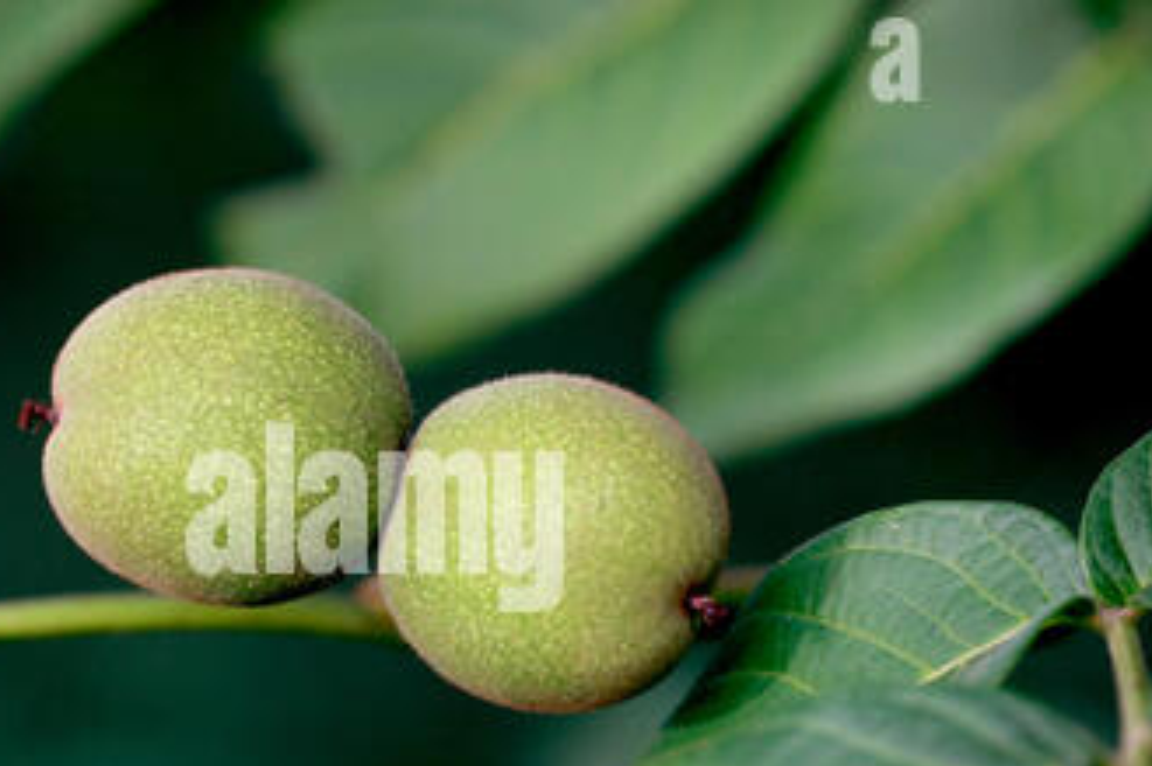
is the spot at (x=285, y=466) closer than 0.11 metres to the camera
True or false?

false

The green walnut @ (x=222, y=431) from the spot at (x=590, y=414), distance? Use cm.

They're about 4.3 centimetres apart.

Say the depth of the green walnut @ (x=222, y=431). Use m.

Around 0.260 metres.

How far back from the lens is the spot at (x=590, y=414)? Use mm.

I'd say 268 millimetres.

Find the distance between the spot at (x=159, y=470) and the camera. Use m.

0.261 metres, roughly.

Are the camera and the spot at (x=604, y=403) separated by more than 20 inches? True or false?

false

